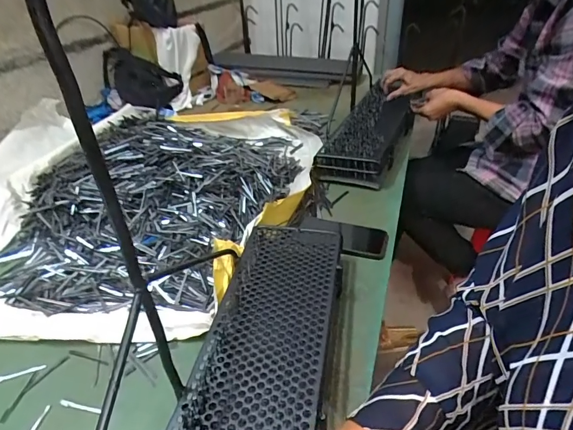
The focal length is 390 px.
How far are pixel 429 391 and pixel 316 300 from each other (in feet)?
0.67

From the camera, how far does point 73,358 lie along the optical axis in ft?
1.76

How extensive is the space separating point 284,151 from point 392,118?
296mm

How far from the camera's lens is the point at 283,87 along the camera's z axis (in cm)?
147.9

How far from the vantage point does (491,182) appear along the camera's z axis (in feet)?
3.00

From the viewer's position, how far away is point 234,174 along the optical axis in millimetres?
835

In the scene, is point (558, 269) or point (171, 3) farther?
point (171, 3)

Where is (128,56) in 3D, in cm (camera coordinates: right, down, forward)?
(-58.7, -58.9, 144.4)

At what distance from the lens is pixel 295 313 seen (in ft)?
1.60

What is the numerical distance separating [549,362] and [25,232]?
0.85 meters

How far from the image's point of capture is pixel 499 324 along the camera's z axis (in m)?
0.32

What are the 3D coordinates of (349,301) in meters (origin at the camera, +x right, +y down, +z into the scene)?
(0.095, 0.131, 0.590)

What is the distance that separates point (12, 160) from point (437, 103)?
1.11m

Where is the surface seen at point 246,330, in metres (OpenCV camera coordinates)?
(-0.049, 0.140, 0.470)

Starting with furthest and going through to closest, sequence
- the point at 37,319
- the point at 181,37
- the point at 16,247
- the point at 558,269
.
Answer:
the point at 181,37, the point at 16,247, the point at 37,319, the point at 558,269

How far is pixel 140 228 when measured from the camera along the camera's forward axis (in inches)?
29.77

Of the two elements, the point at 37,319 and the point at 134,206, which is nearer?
the point at 37,319

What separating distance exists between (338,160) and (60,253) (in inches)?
22.95

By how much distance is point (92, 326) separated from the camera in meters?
0.56

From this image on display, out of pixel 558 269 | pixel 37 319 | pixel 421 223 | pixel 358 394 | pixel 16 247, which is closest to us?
pixel 558 269

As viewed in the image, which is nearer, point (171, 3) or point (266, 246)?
point (266, 246)

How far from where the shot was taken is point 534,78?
0.80 m

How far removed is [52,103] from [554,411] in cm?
144.6
